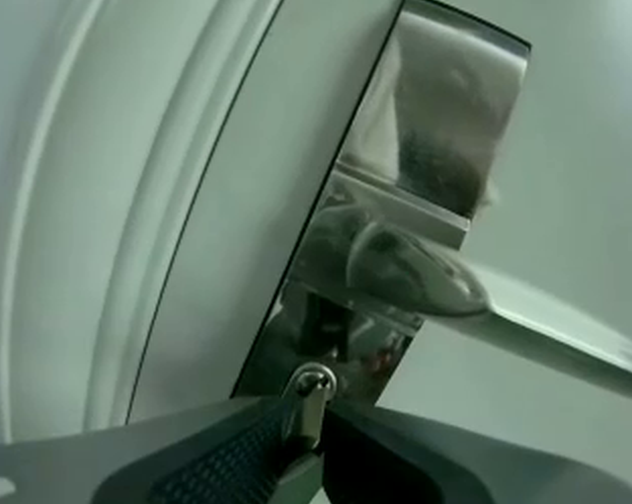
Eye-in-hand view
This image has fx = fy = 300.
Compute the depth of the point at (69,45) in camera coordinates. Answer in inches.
~4.5 inches
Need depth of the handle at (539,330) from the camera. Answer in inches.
~5.1 inches
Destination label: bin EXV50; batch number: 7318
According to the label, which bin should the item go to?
The item should go to bin EXV50.
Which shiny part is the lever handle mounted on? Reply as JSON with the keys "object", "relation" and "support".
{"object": "lever handle", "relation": "on", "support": "shiny metal plate"}
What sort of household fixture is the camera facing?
A pale door and its frame
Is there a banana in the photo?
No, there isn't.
